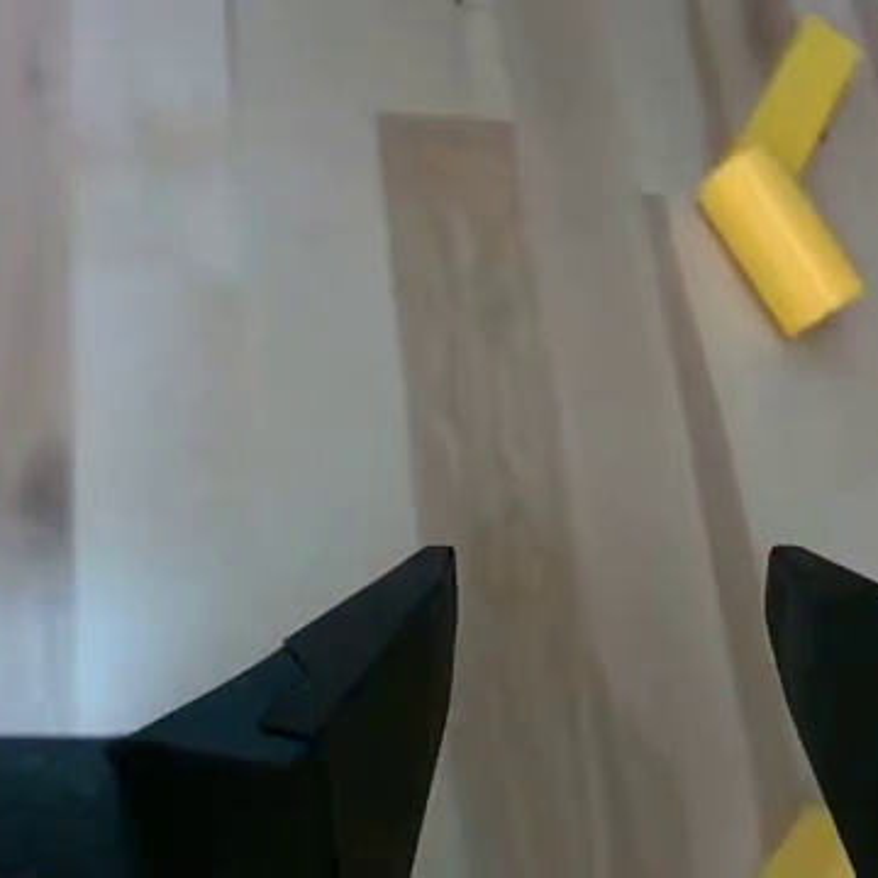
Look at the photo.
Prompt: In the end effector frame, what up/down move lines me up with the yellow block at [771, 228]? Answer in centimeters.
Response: 3.5 centimetres up

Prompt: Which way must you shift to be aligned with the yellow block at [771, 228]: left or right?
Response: right

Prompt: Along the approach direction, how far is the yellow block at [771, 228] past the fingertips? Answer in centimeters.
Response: around 16.9 centimetres

